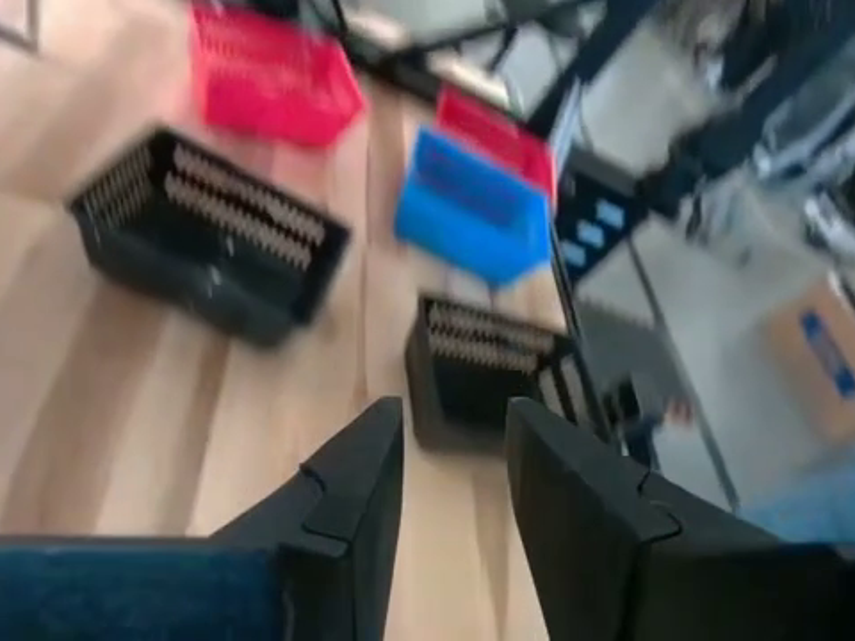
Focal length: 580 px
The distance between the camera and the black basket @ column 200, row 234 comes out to 42.7 cm.
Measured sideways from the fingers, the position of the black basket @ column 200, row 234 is 16.8 cm left.
